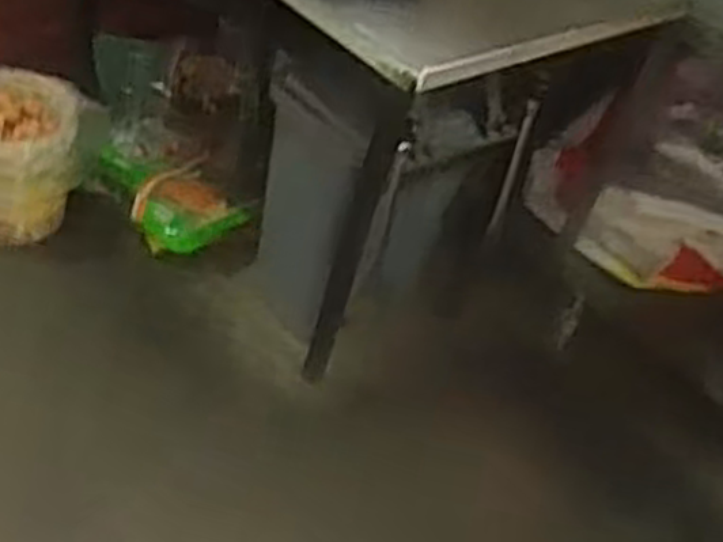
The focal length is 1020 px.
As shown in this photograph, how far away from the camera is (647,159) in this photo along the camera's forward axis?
2092 mm

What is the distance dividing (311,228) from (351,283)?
0.723 feet

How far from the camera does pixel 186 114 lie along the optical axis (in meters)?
2.527

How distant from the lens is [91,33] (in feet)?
7.869

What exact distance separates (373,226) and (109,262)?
652mm

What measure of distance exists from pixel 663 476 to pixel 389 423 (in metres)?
0.497

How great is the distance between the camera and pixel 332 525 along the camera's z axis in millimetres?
1807

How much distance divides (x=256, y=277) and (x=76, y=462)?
567mm

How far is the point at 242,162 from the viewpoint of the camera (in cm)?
242.4

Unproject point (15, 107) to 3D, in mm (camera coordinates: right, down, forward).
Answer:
(-707, -339, 2026)

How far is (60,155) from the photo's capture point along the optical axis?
2.025 meters

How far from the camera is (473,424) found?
2005 millimetres

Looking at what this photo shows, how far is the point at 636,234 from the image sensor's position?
80.00 inches

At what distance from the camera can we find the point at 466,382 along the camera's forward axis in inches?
79.82

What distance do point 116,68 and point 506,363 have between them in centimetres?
115.9

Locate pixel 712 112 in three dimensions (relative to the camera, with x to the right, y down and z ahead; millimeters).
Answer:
(633, -291, 2206)

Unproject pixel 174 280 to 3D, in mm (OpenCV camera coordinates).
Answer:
(-392, 18, 2101)
